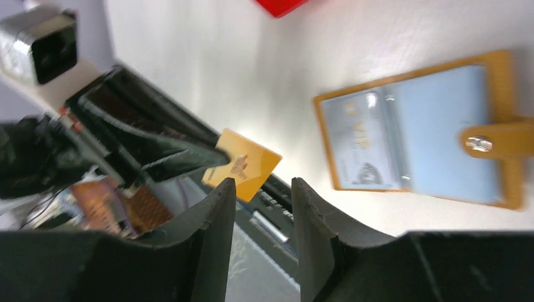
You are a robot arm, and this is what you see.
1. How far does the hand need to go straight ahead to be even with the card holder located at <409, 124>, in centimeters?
7.6 cm.
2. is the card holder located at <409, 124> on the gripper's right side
Yes.
